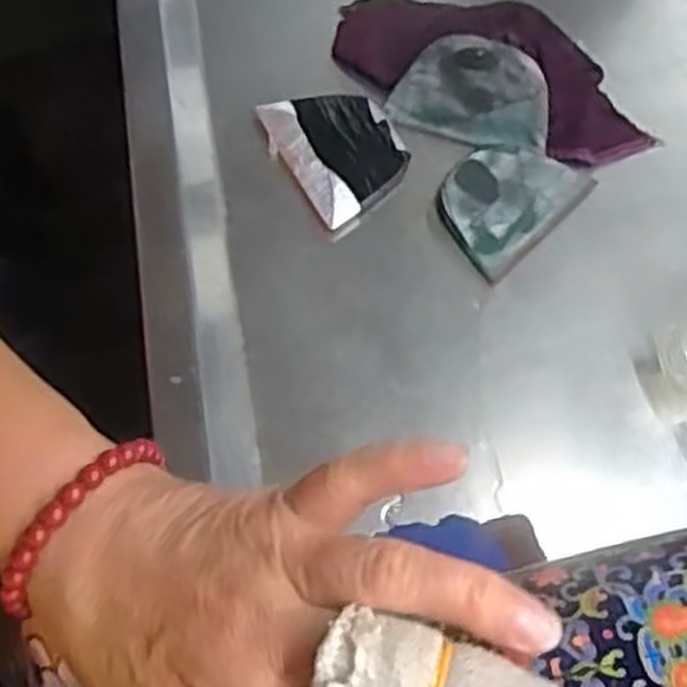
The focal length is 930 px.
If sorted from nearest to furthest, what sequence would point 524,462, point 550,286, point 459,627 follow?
point 459,627 → point 524,462 → point 550,286

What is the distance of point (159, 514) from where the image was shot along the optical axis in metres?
0.283

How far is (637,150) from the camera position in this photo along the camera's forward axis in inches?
19.78

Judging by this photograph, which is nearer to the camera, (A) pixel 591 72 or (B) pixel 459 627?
(B) pixel 459 627

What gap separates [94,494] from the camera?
11.39 inches

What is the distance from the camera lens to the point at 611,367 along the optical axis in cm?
44.0

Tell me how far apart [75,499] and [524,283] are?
25.5cm

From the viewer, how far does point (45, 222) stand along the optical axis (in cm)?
113.5

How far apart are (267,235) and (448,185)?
0.315ft

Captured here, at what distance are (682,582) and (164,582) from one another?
5.67 inches

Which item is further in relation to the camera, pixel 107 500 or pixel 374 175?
pixel 374 175

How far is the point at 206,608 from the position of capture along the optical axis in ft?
0.831

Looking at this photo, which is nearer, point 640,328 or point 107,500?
point 107,500

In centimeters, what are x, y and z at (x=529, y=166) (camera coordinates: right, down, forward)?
(9.7, -9.2, 48.3)

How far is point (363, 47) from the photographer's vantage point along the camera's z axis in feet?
1.708

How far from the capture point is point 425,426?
0.421m

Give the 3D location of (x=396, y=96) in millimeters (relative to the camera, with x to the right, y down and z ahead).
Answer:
(29, -134, 503)

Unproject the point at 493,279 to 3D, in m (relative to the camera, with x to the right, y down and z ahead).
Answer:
(0.074, -0.032, 0.459)

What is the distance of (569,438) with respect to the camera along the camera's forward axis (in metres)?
0.421

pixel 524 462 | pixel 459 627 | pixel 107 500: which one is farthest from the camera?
pixel 524 462

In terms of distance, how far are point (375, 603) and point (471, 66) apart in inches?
13.27

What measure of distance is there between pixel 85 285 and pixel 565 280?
0.864m

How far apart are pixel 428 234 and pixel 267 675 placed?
0.275 metres
